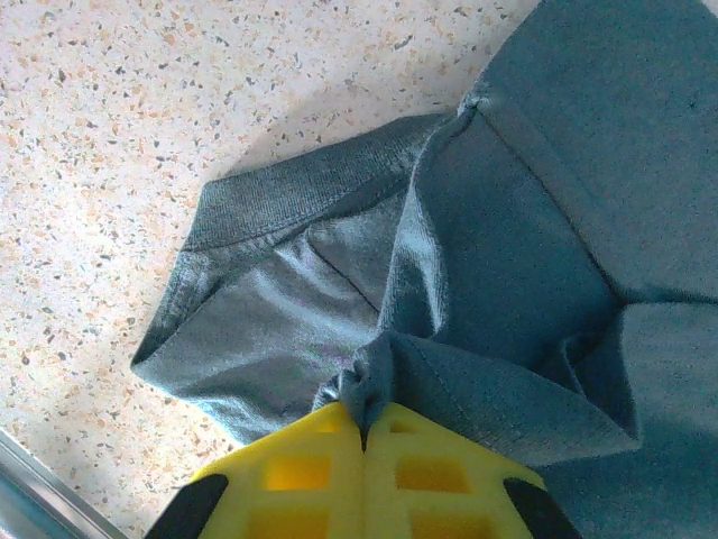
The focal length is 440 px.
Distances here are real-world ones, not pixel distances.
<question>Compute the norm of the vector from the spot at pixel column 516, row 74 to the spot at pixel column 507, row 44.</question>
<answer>They're about 1 cm apart.</answer>
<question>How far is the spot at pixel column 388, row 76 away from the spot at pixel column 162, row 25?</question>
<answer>9 cm or so.</answer>
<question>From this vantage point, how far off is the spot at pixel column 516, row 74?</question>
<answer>Close to 16 cm.</answer>
